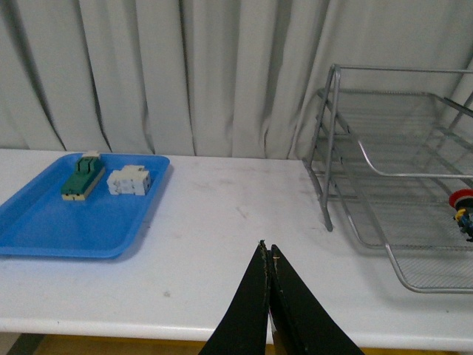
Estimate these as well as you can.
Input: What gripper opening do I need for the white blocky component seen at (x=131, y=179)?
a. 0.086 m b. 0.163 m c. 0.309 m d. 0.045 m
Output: a.
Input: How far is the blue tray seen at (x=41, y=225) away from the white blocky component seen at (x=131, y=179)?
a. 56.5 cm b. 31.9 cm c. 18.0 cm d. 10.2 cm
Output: c.
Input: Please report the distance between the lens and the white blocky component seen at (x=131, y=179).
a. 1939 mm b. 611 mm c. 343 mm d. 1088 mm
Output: b.
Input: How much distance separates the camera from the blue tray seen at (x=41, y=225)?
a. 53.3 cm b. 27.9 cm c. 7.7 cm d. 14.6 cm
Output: a.
